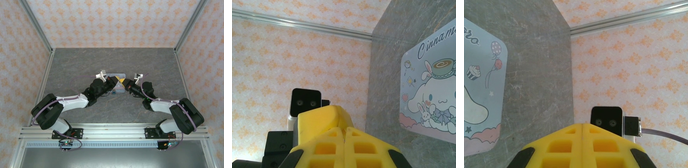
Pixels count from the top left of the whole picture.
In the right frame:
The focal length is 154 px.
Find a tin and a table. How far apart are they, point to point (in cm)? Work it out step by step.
Tin: at (476, 98), depth ≈ 15.2 cm
Table: at (535, 59), depth ≈ 41.0 cm
Difference in the image plane ≈ 6.7 cm
Depth difference = 41.0 − 15.2 = 25.8 cm
Distance = √(difference in the image plane² + depth difference²) = √(6.7² + 25.8²) = 26.7 cm
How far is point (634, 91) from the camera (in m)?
0.65
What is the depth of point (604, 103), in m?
0.67
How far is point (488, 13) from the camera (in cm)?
27.5
